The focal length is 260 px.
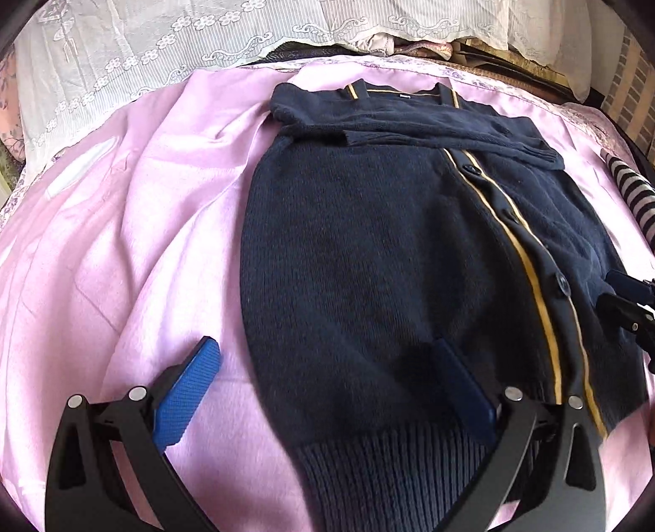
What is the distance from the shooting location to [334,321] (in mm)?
109

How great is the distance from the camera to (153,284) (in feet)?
0.31

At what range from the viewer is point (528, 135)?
0.763 feet

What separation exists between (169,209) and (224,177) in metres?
0.05

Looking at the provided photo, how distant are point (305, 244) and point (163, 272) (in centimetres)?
7.2

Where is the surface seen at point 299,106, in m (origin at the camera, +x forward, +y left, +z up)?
(0.242, 0.030, 0.173)

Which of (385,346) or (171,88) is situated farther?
(171,88)

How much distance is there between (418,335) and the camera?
103mm

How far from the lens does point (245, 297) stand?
0.384 feet

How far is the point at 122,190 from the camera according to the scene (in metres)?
0.17

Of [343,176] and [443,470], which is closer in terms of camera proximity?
[443,470]

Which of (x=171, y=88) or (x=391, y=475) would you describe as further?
(x=171, y=88)

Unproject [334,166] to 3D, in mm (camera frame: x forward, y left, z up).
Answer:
(170, -5, 69)

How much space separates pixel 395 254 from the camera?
127 mm

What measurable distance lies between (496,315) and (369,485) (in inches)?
3.58

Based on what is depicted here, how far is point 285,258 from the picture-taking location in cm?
12.9

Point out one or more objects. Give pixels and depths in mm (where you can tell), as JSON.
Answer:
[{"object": "pink sheet", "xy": [117, 224], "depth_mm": 131}, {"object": "navy cardigan", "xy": [369, 244], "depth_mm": 132}, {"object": "striped black-and-white garment", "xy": [634, 199]}]

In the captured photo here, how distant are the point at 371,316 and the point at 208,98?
390mm
